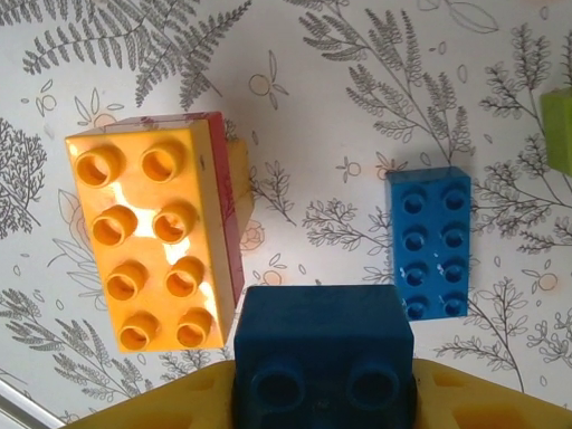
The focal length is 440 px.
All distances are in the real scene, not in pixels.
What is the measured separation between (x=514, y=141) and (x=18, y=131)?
0.210 meters

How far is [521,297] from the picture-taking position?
0.201 m

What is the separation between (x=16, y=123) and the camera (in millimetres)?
190

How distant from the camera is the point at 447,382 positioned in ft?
0.253

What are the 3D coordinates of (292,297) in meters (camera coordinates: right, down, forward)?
(0.001, 0.017, 0.087)

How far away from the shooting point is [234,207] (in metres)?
0.154

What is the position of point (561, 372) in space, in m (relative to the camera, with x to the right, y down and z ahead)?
(0.143, 0.082, 0.214)

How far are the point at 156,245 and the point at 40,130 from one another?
10.9 cm

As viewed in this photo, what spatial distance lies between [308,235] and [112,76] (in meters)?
0.105

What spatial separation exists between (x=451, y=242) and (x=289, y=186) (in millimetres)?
72

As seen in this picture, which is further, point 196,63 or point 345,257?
point 345,257

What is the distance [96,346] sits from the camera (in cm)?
22.6

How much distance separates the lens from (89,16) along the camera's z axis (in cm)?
17.4

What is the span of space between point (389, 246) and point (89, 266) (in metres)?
0.140

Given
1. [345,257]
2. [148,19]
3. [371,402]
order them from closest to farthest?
[371,402] → [148,19] → [345,257]

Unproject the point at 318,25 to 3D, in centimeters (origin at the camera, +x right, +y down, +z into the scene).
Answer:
(1.3, -7.3, 16.8)

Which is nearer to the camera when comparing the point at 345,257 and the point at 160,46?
the point at 160,46

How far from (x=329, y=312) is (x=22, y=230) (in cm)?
18.0

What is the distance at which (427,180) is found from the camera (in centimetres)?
16.7

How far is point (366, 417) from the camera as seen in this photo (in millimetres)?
79

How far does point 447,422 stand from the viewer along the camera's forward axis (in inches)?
2.51

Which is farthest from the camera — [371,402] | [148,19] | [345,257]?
[345,257]

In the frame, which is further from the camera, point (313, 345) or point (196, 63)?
point (196, 63)
